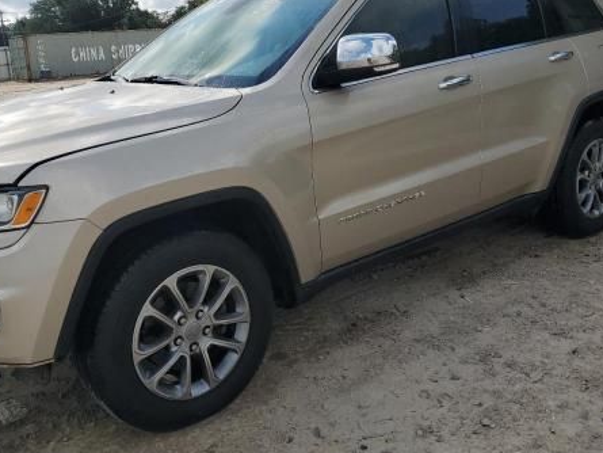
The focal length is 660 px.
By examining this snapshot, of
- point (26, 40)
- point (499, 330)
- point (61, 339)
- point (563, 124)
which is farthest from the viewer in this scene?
point (26, 40)

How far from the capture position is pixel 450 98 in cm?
357

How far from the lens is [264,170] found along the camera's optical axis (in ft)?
9.12

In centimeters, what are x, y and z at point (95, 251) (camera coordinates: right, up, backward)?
(-74, -9, -235)

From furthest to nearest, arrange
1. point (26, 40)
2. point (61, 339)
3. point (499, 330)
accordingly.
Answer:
1. point (26, 40)
2. point (499, 330)
3. point (61, 339)

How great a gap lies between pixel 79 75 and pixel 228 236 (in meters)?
41.4

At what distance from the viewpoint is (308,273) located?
3049mm

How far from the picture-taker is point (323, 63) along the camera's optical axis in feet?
9.95

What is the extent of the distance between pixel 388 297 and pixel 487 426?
1354mm

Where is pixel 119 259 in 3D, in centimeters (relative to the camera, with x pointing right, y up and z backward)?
(-70, -13, -251)

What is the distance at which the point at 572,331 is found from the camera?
11.5 feet

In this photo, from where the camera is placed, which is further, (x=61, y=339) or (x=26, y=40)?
(x=26, y=40)

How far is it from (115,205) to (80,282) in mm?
304

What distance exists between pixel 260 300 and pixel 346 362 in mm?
672

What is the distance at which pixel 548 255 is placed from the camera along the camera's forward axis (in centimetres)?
453

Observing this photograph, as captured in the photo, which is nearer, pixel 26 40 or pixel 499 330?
pixel 499 330

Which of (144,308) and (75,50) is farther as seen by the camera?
(75,50)

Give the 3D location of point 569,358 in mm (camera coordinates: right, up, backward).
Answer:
(1265, -621, -3238)

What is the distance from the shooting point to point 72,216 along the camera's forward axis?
2.28 metres

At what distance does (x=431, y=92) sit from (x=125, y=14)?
255 ft

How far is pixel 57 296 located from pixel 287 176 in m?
1.08

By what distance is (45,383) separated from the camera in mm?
3232

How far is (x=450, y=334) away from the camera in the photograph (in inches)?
139
